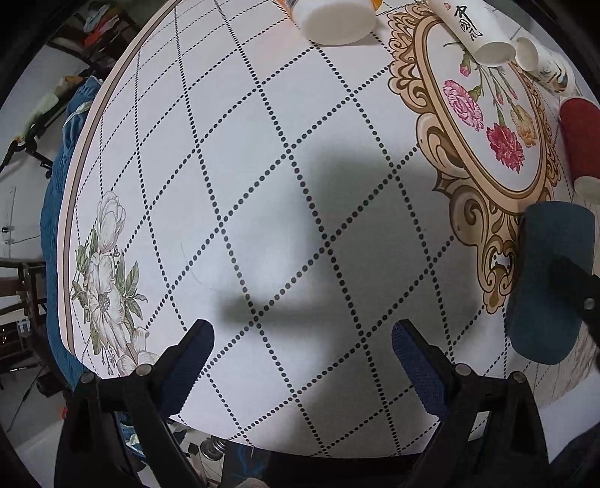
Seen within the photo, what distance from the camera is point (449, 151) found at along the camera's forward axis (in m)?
0.127

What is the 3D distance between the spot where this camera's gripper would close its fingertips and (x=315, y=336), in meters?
0.020

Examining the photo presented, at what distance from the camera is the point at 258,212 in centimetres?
13.9

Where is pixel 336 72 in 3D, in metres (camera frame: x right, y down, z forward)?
(0.026, -0.138, 0.131)

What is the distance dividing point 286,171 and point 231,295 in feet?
0.284

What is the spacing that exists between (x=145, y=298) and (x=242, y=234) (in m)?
0.099

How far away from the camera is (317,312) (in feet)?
0.453

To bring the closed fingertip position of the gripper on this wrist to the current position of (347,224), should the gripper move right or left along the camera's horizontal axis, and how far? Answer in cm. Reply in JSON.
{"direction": "right", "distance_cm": 2.8}

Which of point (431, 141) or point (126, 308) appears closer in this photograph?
point (431, 141)

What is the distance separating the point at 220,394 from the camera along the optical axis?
146 mm

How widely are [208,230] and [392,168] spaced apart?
126mm

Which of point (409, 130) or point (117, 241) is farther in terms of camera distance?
point (117, 241)

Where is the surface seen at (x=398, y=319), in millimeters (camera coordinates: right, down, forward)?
(62, 41, 134)

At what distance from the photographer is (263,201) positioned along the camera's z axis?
0.139 meters

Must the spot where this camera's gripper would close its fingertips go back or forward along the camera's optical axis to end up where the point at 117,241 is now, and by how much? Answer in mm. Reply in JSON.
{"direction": "forward", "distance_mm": 20}

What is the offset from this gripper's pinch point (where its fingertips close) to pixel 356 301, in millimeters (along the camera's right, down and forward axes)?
(34, -7, 5)

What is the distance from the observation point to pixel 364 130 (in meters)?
0.132

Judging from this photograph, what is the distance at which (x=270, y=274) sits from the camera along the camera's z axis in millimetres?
140

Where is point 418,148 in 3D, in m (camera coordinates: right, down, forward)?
(0.079, -0.073, 0.129)

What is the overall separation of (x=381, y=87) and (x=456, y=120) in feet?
0.211

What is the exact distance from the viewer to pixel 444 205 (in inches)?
5.10

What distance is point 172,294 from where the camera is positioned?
14.6 cm

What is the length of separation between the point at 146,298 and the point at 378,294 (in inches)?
6.74

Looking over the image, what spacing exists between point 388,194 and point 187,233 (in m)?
0.135

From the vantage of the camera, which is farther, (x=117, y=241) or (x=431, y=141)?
(x=117, y=241)
